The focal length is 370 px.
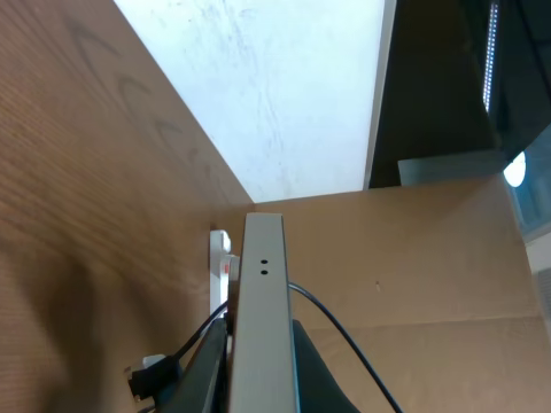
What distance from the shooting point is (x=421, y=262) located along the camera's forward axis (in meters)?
1.038

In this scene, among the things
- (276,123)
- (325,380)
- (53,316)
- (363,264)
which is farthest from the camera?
(363,264)

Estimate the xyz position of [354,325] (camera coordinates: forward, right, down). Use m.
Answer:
(1.007, 0.211, 0.320)

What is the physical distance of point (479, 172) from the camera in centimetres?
110.4

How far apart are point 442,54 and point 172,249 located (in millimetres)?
589

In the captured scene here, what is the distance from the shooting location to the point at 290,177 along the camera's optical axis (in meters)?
1.058

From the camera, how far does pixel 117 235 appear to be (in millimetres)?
440

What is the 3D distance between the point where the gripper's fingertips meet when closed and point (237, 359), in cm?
3.1

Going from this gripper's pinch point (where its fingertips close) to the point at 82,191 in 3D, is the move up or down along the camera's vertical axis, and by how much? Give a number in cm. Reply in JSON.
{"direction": "up", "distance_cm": 5.0}

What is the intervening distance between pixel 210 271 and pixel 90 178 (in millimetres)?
397

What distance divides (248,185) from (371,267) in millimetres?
424

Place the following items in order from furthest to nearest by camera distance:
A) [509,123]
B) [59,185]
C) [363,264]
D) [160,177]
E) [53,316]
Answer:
[363,264]
[509,123]
[160,177]
[59,185]
[53,316]

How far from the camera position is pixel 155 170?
559mm

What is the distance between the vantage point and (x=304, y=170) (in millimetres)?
1021

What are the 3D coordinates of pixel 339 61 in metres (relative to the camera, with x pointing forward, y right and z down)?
(0.627, 0.106, -0.244)

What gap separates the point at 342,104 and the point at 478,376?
72.7 cm

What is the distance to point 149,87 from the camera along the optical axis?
0.564m

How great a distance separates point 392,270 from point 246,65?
2.293ft

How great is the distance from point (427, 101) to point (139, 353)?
736 mm

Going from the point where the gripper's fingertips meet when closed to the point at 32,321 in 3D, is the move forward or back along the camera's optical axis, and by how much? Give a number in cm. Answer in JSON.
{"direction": "forward", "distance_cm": 20.8}

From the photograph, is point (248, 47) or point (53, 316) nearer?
point (53, 316)

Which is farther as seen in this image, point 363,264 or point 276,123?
point 363,264

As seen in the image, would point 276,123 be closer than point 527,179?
Yes

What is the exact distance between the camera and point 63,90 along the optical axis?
37.1cm

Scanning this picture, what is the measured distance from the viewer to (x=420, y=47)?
2.160 ft

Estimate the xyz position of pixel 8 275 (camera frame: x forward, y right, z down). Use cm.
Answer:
(28.5, -20.9, 5.4)

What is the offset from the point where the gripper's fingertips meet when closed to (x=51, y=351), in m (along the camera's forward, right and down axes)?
(0.225, -0.194, 0.094)
